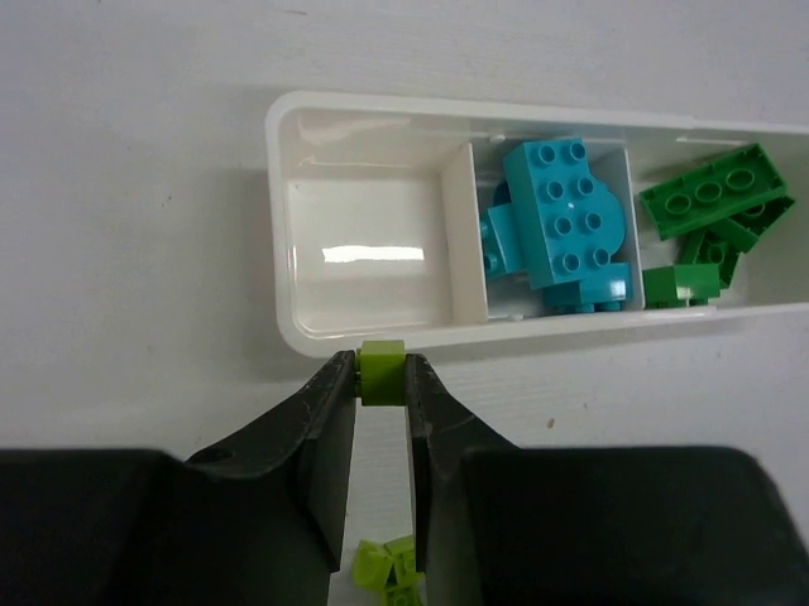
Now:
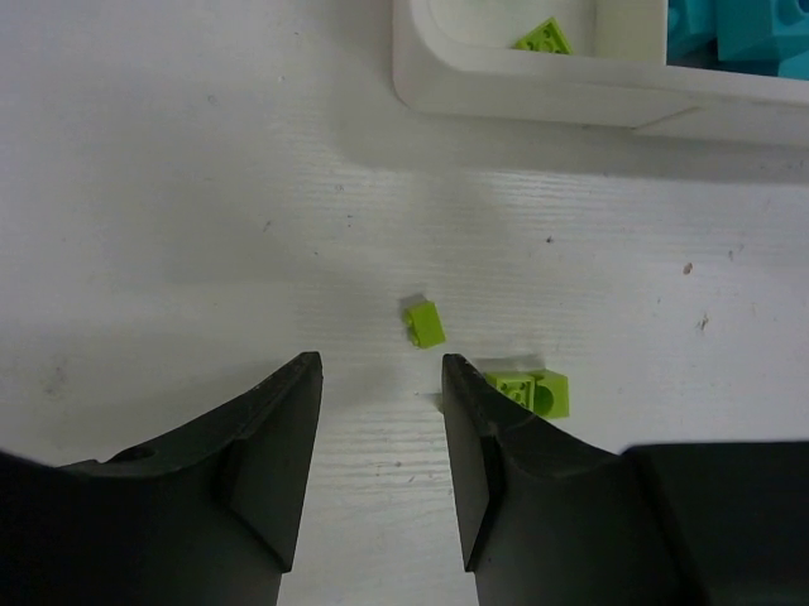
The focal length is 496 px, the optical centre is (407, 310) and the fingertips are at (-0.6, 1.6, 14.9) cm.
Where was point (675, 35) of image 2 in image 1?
[498, 274]
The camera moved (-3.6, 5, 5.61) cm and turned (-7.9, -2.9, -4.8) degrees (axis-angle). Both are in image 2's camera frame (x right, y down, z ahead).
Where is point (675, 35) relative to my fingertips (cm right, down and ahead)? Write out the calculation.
In image 1: (498, 274)
Lens distortion: small
With the camera's turn undone = (498, 274) rotated by (7.9, 2.9, 4.8) degrees = (532, 213)
Disparity in y = 213 - 35 = 178 px
Pixels from centre = 213 - 310 = -97 px
Depth = (focal length · move down - pixels from centre · move ahead) / disparity = (496 · 5 - (-97) · 5.61) / 178 = (2480 - (-544.17)) / 178 = 3024.17 / 178 = 17.0 cm
Right of the camera = (x - centre x) · depth / focal length = (675 - 407) · 17.0 / 496 = 9.2 cm
Down from the camera = (y - centre y) · depth / focal length = (35 - 310) · 17.0 / 496 = -9.4 cm
Offset = (right, down, depth) - fingertips = (9.2, -9.4, 17.0) - (-0.6, 1.6, 14.9) = (9.8, -11.0, 2.1) cm
Would closing now pinch that exact spot? no
